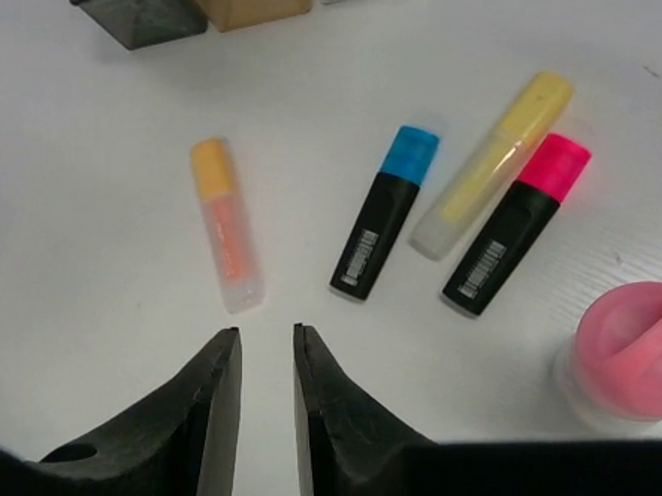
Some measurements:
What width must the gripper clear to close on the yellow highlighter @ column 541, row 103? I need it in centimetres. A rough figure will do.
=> About 2 centimetres across.
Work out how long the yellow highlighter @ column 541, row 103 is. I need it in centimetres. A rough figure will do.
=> My estimate is 12 centimetres.
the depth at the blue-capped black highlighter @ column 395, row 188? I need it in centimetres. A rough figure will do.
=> It's about 34 centimetres away.
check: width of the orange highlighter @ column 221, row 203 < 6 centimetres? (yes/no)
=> Yes
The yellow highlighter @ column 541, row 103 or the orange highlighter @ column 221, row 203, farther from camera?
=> The farther one is the orange highlighter.
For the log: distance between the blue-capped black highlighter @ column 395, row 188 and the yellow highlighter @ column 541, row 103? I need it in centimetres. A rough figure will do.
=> They're about 9 centimetres apart.
